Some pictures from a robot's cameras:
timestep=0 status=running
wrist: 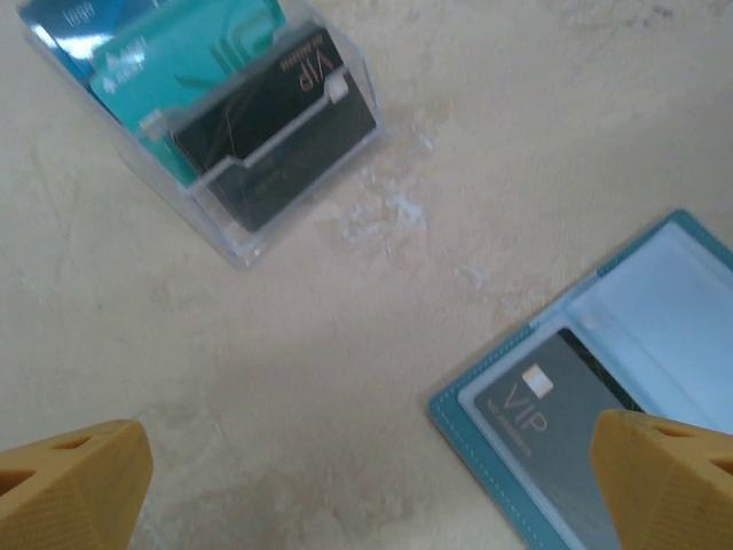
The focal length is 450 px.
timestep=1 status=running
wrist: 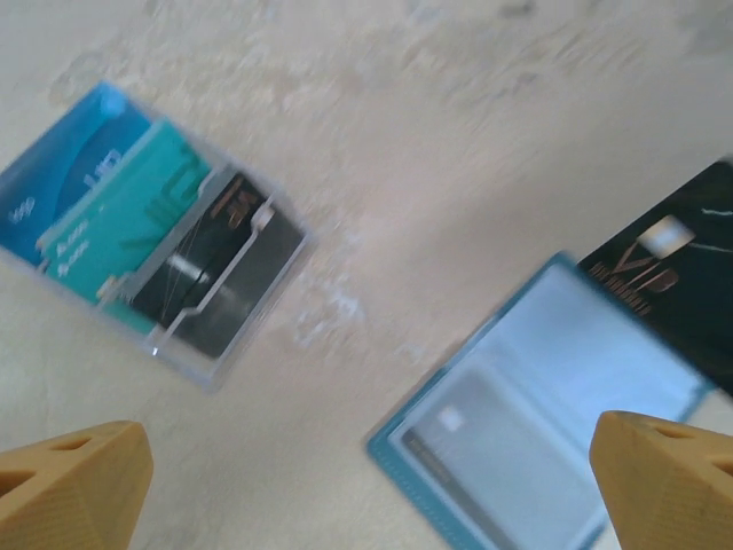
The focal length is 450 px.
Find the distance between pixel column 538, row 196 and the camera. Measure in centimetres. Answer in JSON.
{"result_cm": 28.4}

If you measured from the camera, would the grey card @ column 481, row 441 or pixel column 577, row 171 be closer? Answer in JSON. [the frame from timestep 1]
{"result": "grey card @ column 481, row 441"}

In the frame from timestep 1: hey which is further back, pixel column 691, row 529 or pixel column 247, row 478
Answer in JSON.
{"result": "pixel column 247, row 478"}

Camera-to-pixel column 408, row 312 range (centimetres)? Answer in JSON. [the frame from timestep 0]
{"result_cm": 20.2}

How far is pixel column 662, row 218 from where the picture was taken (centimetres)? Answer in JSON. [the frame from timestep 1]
{"result_cm": 13.8}

